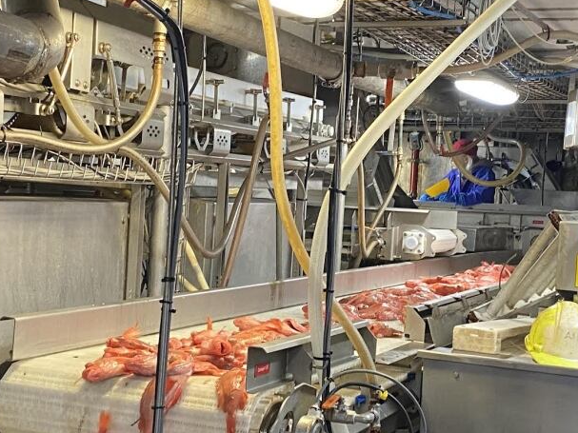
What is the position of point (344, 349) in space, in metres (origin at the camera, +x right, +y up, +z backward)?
(0.19, -0.46, -2.81)

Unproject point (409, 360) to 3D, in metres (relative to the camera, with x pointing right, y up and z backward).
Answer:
(0.47, -0.56, -3.11)

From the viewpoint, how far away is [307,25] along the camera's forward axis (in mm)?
5614

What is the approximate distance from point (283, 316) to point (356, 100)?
2415 millimetres

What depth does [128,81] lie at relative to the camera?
3.65 meters

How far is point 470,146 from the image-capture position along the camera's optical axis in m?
8.19

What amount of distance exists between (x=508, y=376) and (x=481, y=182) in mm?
5410

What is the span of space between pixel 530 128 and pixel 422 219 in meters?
3.62

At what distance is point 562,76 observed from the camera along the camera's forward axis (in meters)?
5.96

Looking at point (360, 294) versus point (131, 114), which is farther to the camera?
point (360, 294)

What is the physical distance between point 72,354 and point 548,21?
389cm

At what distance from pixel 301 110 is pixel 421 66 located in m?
0.86

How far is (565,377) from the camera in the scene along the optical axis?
268 cm

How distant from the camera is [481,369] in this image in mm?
2790

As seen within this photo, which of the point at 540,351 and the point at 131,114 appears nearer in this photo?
the point at 540,351

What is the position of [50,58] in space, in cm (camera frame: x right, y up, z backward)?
(-75, 50, -261)

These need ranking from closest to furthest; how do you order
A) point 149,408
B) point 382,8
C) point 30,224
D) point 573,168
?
point 149,408, point 30,224, point 382,8, point 573,168

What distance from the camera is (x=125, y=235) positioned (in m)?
4.05

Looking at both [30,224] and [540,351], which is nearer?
[540,351]

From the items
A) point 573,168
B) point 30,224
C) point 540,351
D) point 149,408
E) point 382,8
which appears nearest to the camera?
point 149,408

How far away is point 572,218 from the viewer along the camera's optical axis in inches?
129

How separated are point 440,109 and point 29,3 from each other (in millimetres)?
4353

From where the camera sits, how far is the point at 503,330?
2.92 metres
